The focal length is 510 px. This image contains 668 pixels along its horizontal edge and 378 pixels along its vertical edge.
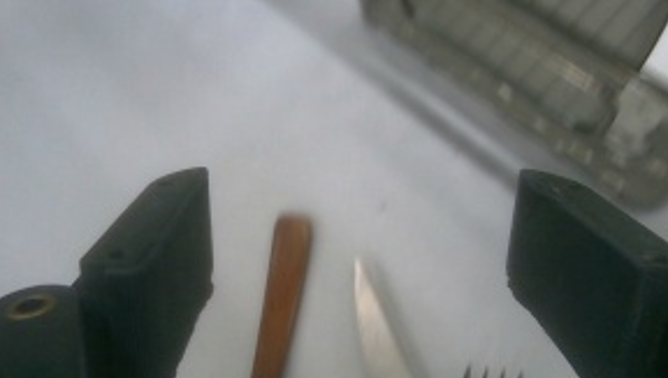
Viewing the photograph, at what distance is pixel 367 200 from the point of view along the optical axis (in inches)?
8.36

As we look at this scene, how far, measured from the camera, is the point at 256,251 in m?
0.21

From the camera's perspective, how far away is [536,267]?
9.2cm

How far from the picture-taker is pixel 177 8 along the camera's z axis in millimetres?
258

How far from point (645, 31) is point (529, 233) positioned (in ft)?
0.54

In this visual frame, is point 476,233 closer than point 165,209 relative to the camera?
No

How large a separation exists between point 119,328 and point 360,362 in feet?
0.47

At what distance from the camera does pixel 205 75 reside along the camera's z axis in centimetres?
24.3

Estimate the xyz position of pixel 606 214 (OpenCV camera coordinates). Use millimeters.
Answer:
(43, 4, 81)

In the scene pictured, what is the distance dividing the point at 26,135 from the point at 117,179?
62 mm

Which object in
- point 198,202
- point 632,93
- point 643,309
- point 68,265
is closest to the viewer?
point 643,309

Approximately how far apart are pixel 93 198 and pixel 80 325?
19.4cm

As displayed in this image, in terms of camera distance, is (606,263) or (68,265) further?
(68,265)

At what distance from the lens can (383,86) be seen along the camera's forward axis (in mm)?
225

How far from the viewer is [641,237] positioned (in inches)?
2.94

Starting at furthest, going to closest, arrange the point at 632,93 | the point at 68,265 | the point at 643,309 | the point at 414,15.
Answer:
the point at 68,265, the point at 414,15, the point at 632,93, the point at 643,309

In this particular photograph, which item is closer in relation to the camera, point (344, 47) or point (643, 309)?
point (643, 309)

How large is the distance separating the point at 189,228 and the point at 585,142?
145mm

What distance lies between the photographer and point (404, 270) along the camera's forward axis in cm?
20.2

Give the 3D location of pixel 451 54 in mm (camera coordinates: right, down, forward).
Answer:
(46, -53, 197)

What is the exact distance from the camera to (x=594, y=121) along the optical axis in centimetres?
16.0

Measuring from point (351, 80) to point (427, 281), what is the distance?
0.10 meters

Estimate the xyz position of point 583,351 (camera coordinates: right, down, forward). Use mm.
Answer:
(39, 25, 81)
